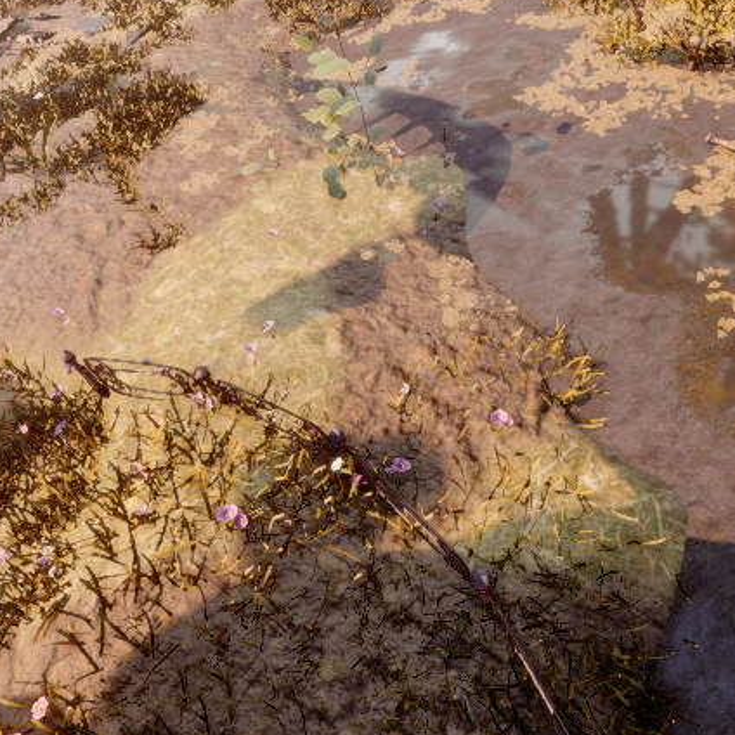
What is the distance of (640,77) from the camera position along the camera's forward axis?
10.9 m

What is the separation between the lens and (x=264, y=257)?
9217mm

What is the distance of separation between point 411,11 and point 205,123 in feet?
24.2

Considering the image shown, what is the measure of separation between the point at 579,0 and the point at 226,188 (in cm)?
1008

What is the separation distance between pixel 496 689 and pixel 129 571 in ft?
11.0

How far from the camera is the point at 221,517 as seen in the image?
215 inches

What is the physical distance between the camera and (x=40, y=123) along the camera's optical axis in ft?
46.3

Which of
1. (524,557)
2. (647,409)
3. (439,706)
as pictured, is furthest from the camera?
(647,409)

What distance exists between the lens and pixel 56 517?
643 centimetres

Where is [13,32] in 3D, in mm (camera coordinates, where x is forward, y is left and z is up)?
(20536, 11992, 11544)

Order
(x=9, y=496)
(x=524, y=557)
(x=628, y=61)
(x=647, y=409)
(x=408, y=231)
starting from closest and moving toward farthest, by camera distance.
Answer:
(x=524, y=557), (x=647, y=409), (x=9, y=496), (x=408, y=231), (x=628, y=61)

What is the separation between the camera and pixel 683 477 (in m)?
5.74

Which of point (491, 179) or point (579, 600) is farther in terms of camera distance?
point (491, 179)

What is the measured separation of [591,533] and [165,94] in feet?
45.4

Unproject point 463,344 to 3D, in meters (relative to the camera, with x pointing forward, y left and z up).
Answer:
(7.45, -1.34, 0.32)

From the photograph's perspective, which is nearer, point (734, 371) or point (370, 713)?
point (370, 713)

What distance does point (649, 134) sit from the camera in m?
9.66

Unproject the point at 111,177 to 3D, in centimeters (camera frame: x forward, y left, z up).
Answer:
(1204, 514, 390)

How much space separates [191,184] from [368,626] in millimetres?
9240

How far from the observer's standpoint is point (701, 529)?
5.37 m

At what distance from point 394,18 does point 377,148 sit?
22.4 ft

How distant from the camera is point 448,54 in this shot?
13.5m

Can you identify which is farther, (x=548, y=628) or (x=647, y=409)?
(x=647, y=409)
